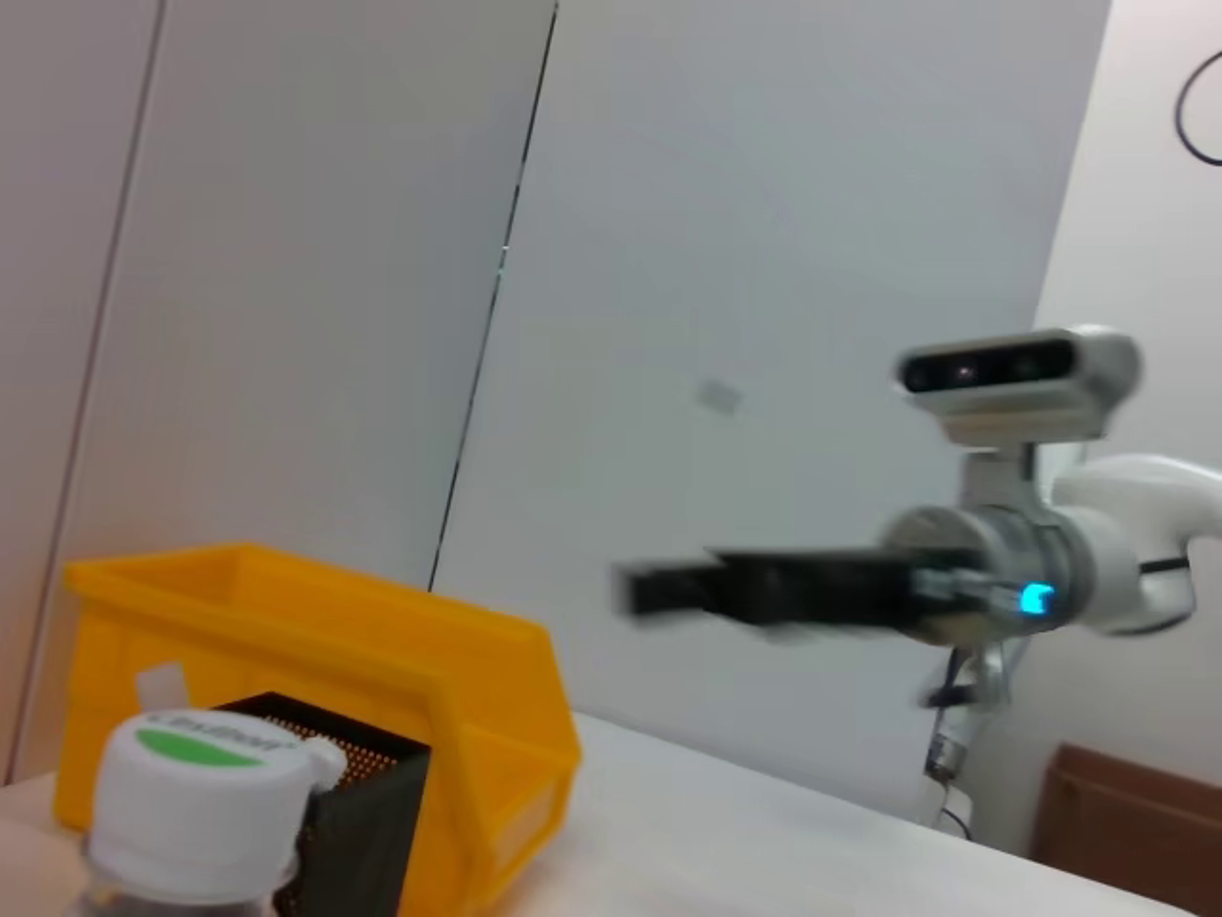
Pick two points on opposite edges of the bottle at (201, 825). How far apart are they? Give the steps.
Real size ≈ 3.0 cm
Opposite edges: (94, 802), (294, 845)
Apparent size = √((294 − 94)² + (845 − 802)²) = 205 px
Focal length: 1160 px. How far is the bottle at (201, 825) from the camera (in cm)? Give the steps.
Distance = focal length × real size ÷ apparent size = 1160 × 3.0 ÷ 205 = 17.0 cm
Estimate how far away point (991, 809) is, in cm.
267.7
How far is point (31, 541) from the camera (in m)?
0.544
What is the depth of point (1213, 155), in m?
2.369
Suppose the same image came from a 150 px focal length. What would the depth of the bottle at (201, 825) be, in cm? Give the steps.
Distance = focal length × real size ÷ apparent size = 150 × 3.0 ÷ 205 = 2.2 cm
